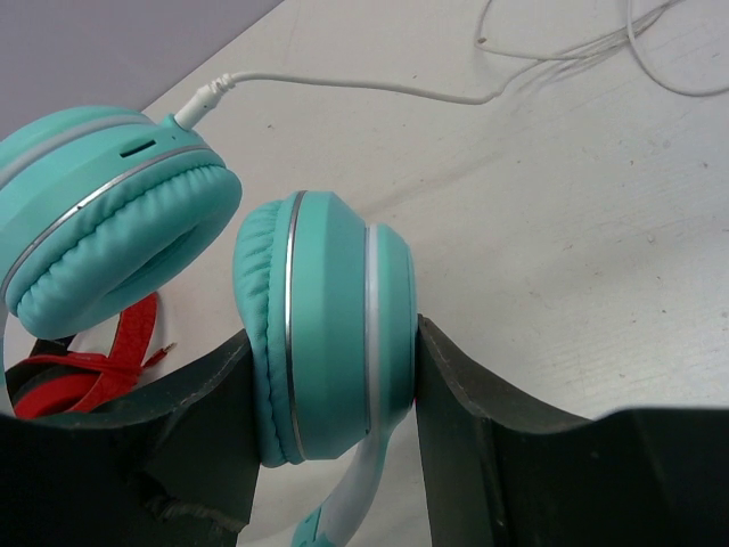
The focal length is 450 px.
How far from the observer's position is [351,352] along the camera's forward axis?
0.376 ft

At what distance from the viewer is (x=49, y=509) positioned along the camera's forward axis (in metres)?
0.043

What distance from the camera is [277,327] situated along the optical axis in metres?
0.111

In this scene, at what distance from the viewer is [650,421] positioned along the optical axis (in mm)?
35

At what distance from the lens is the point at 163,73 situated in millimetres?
545

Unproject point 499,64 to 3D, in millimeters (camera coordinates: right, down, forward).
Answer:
(97, -156, 319)

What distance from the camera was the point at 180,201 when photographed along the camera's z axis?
0.133m

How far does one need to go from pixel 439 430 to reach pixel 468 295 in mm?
185

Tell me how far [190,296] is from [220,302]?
0.042 metres

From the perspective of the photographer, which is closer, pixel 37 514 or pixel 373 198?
pixel 37 514

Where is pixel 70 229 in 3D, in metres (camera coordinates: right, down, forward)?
(-0.081, -0.014, 0.121)

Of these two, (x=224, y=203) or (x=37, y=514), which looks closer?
(x=37, y=514)

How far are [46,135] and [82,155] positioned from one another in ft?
0.044

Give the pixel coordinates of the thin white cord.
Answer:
(342, 83)

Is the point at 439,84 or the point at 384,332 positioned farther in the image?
the point at 439,84

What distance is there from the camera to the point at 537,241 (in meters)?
0.264

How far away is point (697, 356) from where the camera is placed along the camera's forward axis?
0.208 meters

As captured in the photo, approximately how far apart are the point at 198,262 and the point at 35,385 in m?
0.160
